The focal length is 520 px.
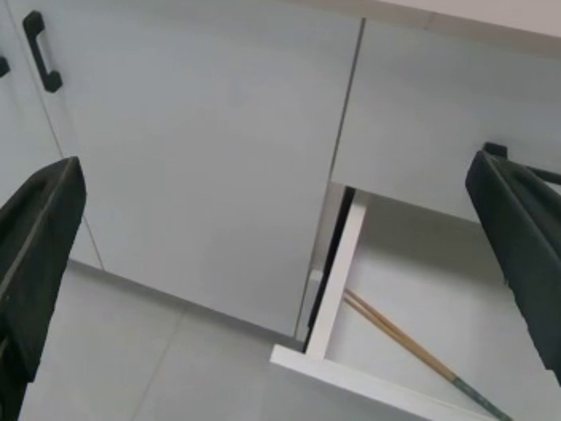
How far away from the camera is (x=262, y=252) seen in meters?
0.78

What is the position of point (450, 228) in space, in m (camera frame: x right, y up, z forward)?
(0.254, -0.027, 0.805)

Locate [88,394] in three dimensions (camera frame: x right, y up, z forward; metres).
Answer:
(-0.361, -0.345, 0.947)

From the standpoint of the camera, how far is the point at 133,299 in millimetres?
1060

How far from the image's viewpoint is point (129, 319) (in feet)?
3.40

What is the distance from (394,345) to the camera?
69.1 cm

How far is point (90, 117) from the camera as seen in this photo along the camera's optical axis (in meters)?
0.65

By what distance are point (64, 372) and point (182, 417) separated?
245mm

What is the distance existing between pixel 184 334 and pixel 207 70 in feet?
2.10

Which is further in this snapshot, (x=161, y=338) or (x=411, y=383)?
(x=161, y=338)

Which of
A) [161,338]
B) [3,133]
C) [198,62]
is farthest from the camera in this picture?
[161,338]

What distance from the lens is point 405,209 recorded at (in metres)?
0.82

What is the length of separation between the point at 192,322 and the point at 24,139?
1.625 feet

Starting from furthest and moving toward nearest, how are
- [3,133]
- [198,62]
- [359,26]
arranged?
1. [3,133]
2. [198,62]
3. [359,26]

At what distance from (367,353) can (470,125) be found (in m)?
0.33

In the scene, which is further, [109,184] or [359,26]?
[109,184]

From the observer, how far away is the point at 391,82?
19.30 inches

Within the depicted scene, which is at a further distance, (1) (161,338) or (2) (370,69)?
(1) (161,338)

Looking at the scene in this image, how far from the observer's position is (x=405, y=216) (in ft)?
2.66

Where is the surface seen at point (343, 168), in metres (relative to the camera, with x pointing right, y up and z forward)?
(0.069, 0.048, 0.594)

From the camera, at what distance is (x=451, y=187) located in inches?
22.46

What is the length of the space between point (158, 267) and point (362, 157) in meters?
0.48

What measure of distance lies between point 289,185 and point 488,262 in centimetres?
33.4
